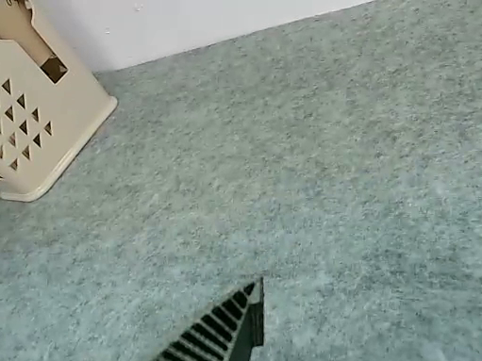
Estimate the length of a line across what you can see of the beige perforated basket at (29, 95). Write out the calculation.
Actual size: about 14.5 cm
Opposite edges: (49, 24), (49, 188)
Apparent size = 188 - 24 = 164 px
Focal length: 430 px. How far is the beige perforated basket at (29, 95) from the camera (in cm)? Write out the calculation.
Distance = focal length * actual size / apparent size = 430 * 14.5 / 164 = 38.0 cm
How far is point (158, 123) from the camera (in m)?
0.39
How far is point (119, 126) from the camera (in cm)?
41.0
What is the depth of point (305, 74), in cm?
34.4
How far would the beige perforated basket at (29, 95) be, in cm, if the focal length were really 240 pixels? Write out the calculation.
Distance = focal length * actual size / apparent size = 240 * 14.5 / 164 = 21.2 cm
